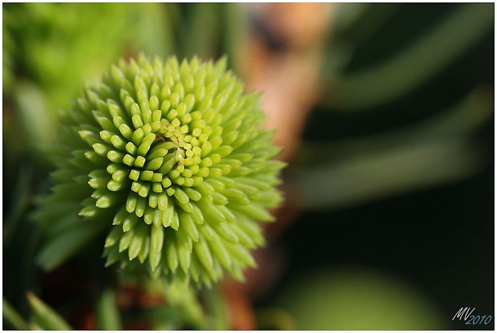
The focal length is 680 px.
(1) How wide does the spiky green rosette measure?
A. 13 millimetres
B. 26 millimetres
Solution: B
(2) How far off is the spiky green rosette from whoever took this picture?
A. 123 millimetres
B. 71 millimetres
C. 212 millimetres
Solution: B
